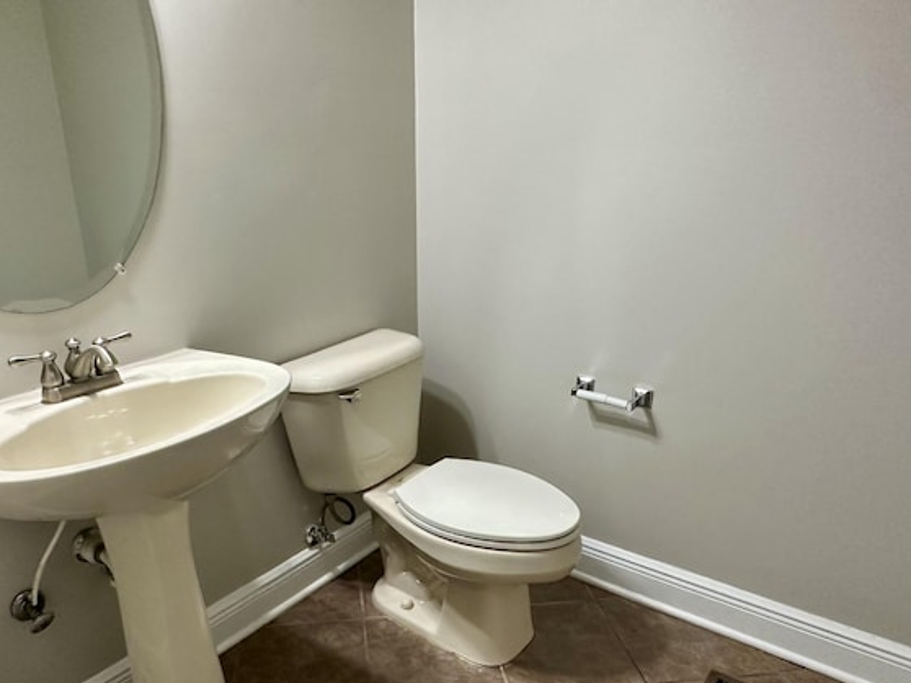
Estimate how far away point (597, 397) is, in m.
1.626
